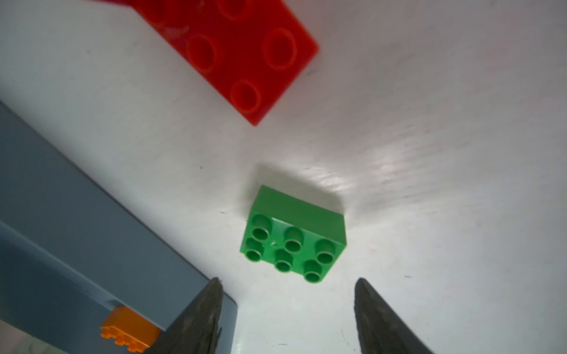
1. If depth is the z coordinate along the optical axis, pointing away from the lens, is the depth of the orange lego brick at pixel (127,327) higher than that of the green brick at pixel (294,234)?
yes
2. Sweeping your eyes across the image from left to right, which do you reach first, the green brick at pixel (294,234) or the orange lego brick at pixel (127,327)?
the orange lego brick
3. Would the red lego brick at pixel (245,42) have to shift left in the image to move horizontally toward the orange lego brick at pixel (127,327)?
yes
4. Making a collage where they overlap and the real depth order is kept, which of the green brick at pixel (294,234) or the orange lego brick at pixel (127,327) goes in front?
the green brick
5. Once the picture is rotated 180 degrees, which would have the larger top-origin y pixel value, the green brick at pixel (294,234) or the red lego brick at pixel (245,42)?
the red lego brick
